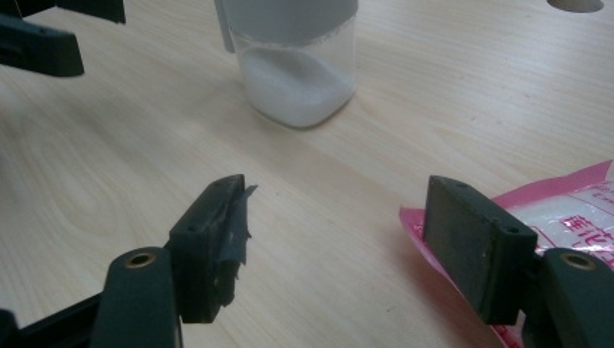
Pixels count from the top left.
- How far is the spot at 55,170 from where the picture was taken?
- 228 millimetres
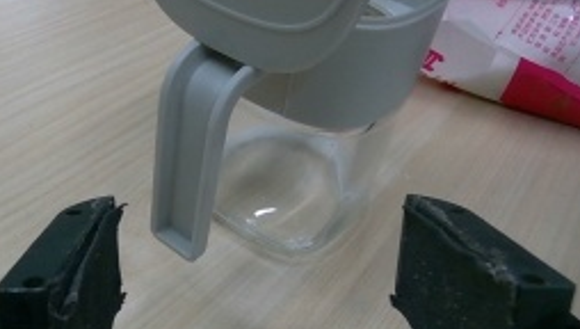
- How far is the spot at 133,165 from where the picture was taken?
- 232 millimetres
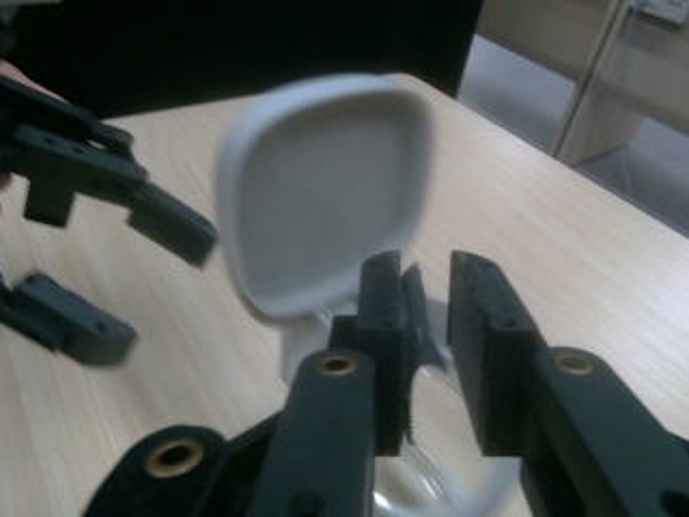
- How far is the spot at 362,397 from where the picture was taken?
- 62 millimetres
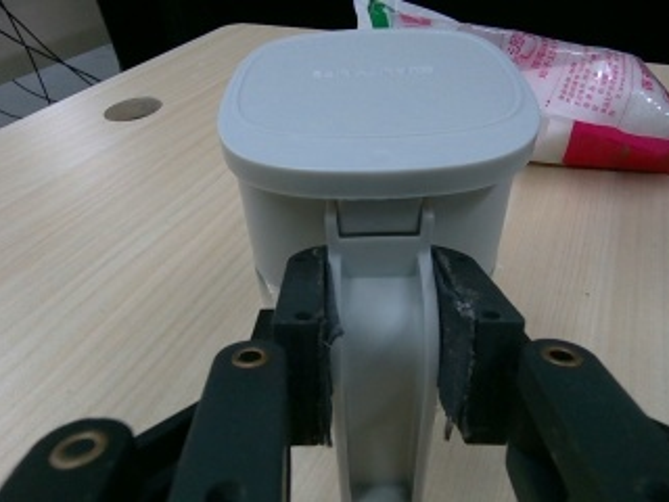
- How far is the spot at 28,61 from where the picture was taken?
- 1364 millimetres
